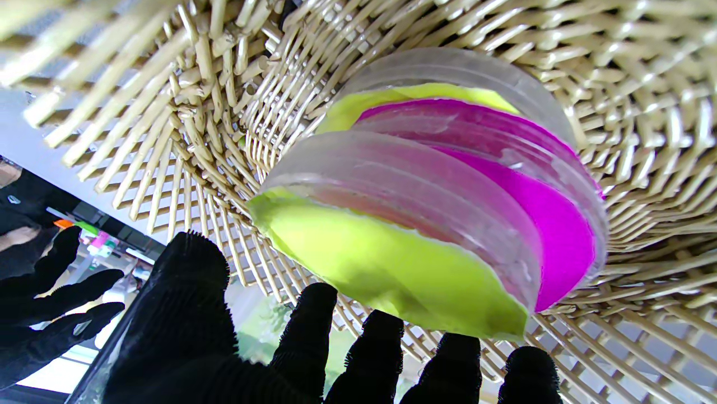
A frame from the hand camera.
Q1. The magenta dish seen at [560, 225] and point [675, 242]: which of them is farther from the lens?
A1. It would be point [675, 242].

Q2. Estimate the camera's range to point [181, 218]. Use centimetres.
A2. Looks like 20.0 centimetres.

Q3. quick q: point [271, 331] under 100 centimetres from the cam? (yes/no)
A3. yes

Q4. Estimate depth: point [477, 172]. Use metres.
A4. Somewhere near 0.071 metres.

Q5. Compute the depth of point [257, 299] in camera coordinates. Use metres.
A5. Around 0.745 metres.

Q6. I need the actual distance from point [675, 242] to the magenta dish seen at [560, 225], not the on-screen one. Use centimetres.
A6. About 7.7 centimetres apart.

